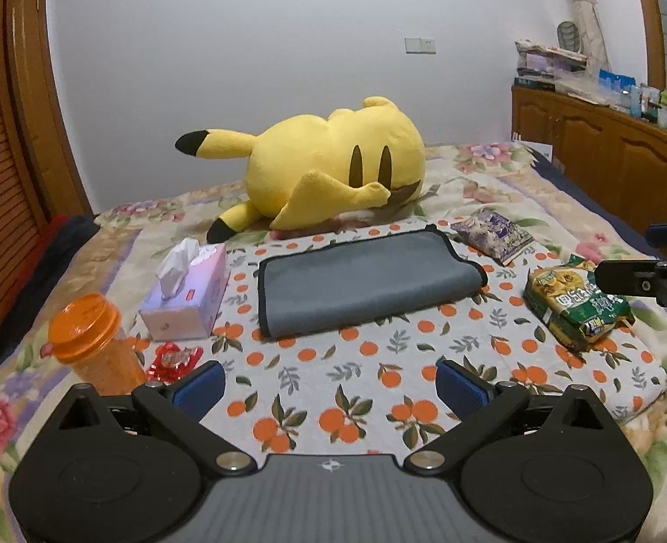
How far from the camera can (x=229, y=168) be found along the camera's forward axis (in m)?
1.615

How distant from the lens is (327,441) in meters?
0.267

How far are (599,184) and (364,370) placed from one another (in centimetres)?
150.2

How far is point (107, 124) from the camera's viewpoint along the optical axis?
4.345ft

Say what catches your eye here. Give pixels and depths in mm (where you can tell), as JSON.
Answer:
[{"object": "orange-print cloth", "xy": [329, 392], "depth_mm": 313}, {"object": "grey towel", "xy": [365, 282], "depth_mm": 435}, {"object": "purple packet", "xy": [492, 235], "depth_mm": 485}, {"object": "yellow plush toy", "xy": [329, 167]}, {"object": "tissue box", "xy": [188, 295], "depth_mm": 380}]

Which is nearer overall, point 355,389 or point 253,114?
point 355,389

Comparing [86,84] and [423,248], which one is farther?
[86,84]

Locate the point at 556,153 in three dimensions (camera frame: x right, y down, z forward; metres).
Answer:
(1.151, -0.628, 1.332)

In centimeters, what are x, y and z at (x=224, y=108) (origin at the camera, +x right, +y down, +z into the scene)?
(-54.1, -82.0, 143.2)

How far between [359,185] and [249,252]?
25.2 centimetres

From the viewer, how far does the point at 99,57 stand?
1.102 meters

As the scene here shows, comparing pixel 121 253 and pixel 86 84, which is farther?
pixel 86 84

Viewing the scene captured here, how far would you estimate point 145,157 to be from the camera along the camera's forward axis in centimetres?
147.9

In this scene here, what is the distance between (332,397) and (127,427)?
0.247 meters

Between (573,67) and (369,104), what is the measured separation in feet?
5.006

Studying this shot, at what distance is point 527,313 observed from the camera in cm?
36.6

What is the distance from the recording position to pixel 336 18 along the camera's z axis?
1262 mm

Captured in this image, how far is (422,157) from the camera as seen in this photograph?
0.641m
